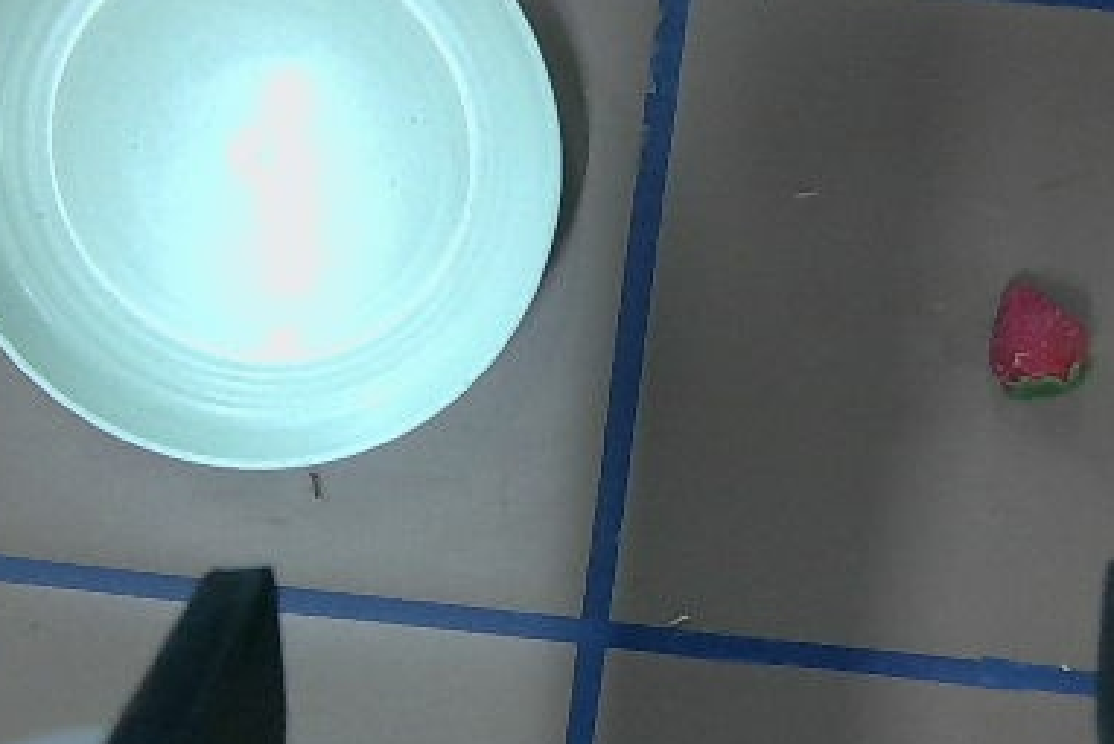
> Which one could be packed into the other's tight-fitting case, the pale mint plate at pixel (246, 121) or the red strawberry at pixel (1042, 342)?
the red strawberry
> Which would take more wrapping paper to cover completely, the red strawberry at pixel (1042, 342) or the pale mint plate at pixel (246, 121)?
the pale mint plate
